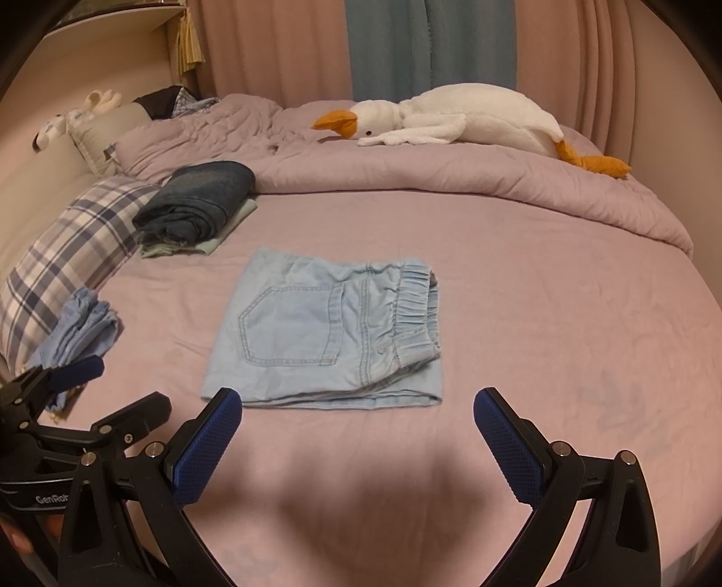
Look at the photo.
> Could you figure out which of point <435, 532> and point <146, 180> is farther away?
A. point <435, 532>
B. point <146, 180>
B. point <146, 180>
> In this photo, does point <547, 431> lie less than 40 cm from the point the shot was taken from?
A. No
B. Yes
B. Yes
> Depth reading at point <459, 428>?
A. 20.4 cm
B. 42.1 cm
A. 20.4 cm
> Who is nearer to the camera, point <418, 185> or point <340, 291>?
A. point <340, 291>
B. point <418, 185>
A. point <340, 291>
